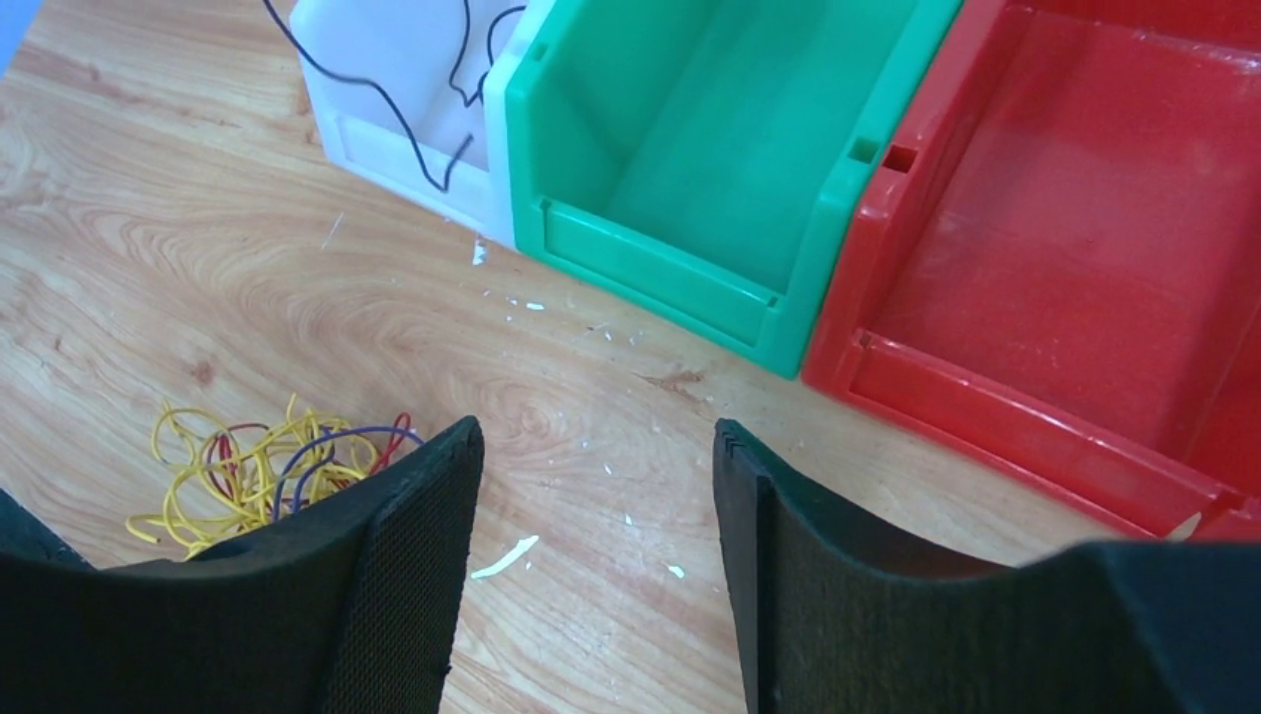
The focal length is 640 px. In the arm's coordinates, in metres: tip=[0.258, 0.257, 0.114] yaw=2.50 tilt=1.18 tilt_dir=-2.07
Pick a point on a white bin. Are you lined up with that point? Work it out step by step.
White bin: at (382, 40)
Where the gripper would land if lowered vertically: (697, 478)
Offset right in the image ≈ -0.128 m
Offset up in the image ≈ 0.194 m
Image right, in the arm's axes = (cos(yaw), sin(yaw)) = (cos(2.50), sin(2.50)) = (-0.801, 0.598)
Image up, in the arm's axes = (-sin(yaw), cos(yaw)) = (-0.598, -0.801)
Move = offset right · image right + offset up · image up = -0.128 · (-0.801, 0.598) + 0.194 · (-0.598, -0.801) = (-0.013, -0.232) m
Goal = tip + move = (0.258, 0.257) + (-0.013, -0.232) = (0.245, 0.025) m
Distance to move = √((-0.013)² + (-0.232)²) = 0.232 m
Lined up (within 0.02 m)? 0.232 ≥ 0.02, so no
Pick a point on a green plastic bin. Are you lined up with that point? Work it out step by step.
Green plastic bin: at (707, 110)
Where the gripper would land if lowered vertically: (697, 478)
Offset right in the image ≈ 0.011 m
Offset up in the image ≈ 0.154 m
Image right, in the arm's axes = (cos(yaw), sin(yaw)) = (cos(2.50), sin(2.50)) = (-0.801, 0.598)
Image up, in the arm's axes = (-sin(yaw), cos(yaw)) = (-0.598, -0.801)
Move = offset right · image right + offset up · image up = 0.011 · (-0.801, 0.598) + 0.154 · (-0.598, -0.801) = (-0.101, -0.117) m
Goal = tip + move = (0.258, 0.257) + (-0.101, -0.117) = (0.157, 0.140) m
Distance to move = √((-0.101)² + (-0.117)²) = 0.155 m
Lined up (within 0.02 m)? 0.155 ≥ 0.02, so no
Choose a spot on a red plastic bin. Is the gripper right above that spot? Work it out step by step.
Red plastic bin: at (1040, 326)
Where the gripper would land if lowered vertically: (697, 478)
Offset right in the image ≈ 0.120 m
Offset up in the image ≈ 0.047 m
Image right, in the arm's axes = (cos(yaw), sin(yaw)) = (cos(2.50), sin(2.50)) = (-0.801, 0.598)
Image up, in the arm's axes = (-sin(yaw), cos(yaw)) = (-0.598, -0.801)
Move = offset right · image right + offset up · image up = 0.120 · (-0.801, 0.598) + 0.047 · (-0.598, -0.801) = (-0.124, 0.034) m
Goal = tip + move = (0.258, 0.257) + (-0.124, 0.034) = (0.134, 0.291) m
Distance to move = √((-0.124)² + 0.034²) = 0.129 m
Lined up (within 0.02 m)? 0.129 ≥ 0.02, so no
